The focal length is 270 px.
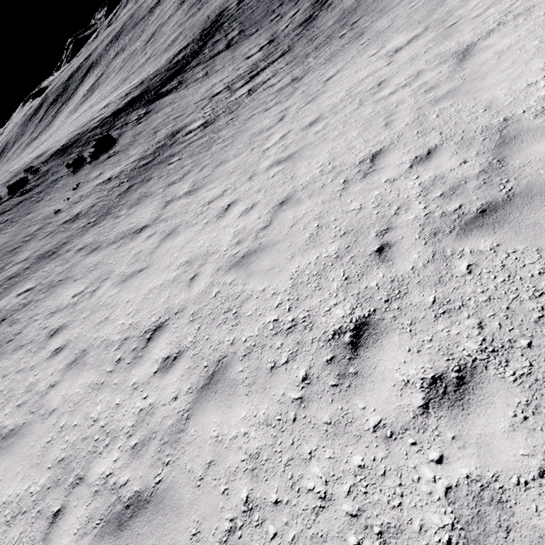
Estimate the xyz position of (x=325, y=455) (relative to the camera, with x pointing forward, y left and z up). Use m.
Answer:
(2.71, -0.53, -1.81)

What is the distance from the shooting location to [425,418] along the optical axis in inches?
99.1

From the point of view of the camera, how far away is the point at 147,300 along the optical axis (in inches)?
257

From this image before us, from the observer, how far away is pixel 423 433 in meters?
2.46

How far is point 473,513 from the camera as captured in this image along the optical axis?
6.62 ft

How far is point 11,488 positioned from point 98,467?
1910 millimetres

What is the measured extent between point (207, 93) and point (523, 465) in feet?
79.2

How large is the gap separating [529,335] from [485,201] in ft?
6.75

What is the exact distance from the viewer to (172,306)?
5.88 metres

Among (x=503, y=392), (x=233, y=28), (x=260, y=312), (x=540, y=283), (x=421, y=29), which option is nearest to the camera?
(x=503, y=392)

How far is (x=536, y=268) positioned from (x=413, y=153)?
329 cm

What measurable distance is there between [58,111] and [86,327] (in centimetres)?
9331

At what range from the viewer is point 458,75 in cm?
638

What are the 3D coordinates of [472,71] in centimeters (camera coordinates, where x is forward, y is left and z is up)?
(618, -453, 455)

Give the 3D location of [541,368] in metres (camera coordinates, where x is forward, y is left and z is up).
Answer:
(2.36, -2.33, -0.83)

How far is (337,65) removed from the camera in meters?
11.9

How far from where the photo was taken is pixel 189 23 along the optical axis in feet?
116

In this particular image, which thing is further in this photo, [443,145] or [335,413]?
[443,145]

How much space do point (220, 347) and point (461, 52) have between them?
9.29 metres

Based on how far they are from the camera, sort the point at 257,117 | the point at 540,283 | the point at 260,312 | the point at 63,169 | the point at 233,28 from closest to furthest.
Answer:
the point at 540,283 < the point at 260,312 < the point at 257,117 < the point at 63,169 < the point at 233,28

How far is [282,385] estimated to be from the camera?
11.2 feet

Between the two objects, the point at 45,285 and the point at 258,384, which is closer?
the point at 258,384

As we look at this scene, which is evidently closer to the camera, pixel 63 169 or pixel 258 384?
pixel 258 384
